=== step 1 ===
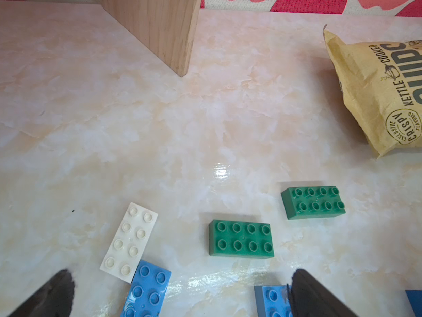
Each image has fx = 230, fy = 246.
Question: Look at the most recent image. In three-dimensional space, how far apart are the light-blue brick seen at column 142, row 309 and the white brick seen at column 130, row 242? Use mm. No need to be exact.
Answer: 54 millimeters

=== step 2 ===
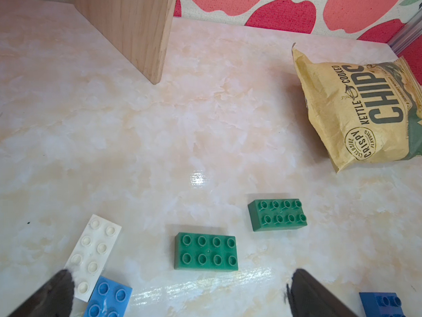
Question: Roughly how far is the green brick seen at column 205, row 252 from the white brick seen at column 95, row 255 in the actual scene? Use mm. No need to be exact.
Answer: 107 millimeters

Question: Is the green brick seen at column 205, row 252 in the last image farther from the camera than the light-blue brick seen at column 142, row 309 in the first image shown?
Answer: Yep

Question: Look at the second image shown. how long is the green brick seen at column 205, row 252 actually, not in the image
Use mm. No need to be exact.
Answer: 66 millimeters

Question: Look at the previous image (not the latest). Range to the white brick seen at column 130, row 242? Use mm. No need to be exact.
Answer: 221 millimeters

